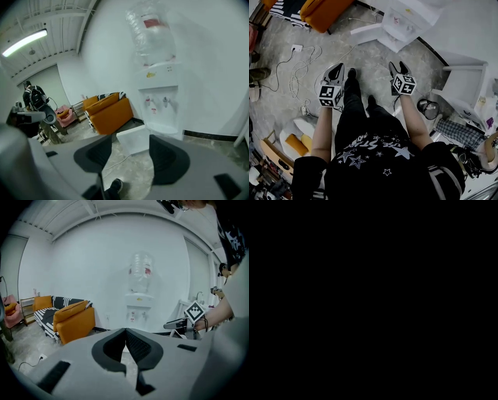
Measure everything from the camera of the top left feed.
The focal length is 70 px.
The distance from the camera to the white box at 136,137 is 59.4 centimetres.
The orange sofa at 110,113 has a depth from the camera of 98.4 centimetres.
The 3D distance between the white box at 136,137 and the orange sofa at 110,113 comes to 53.6 centimetres.
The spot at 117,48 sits 89.3 centimetres from the camera.
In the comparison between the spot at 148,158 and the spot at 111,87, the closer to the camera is the spot at 148,158.
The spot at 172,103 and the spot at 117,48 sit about 106.6 centimetres from each other.
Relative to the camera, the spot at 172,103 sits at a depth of 31.6 centimetres.
